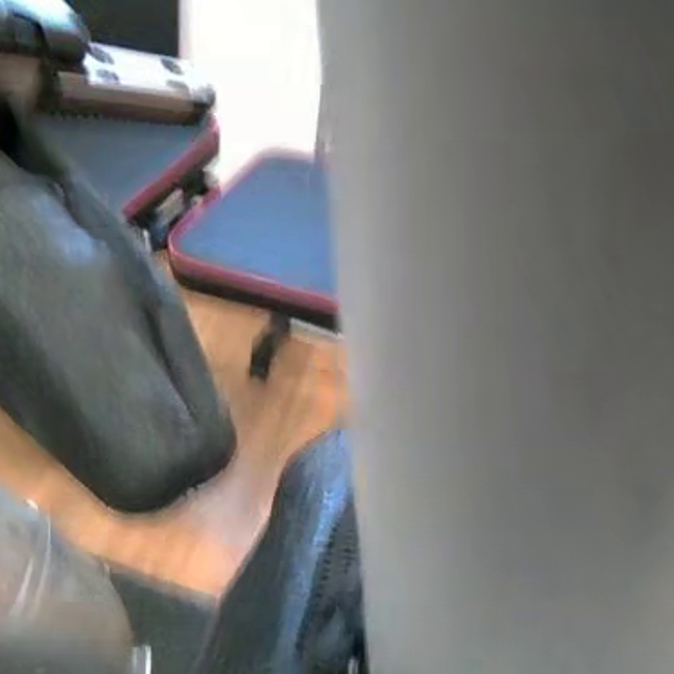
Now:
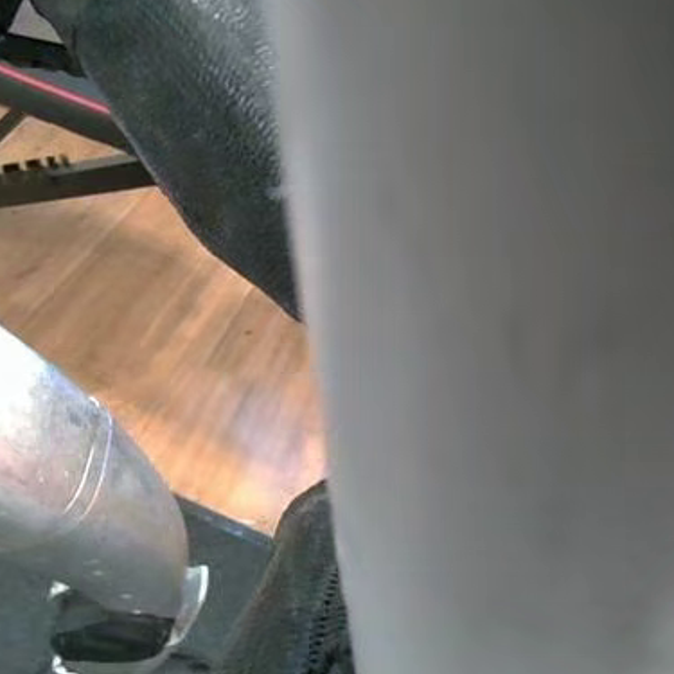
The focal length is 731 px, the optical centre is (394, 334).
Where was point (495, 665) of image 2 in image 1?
out of view
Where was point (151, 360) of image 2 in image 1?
hidden
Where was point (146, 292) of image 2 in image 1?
hidden
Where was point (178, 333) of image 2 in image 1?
hidden
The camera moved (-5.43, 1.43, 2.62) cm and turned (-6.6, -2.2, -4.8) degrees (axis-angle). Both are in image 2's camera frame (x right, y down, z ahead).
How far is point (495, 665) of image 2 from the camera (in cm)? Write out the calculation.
In image 1: out of view, so can't triangulate
Depth ≈ 5.9 cm
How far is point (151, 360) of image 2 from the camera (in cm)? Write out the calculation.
In image 1: hidden, so can't triangulate
Depth ≈ 94.6 cm
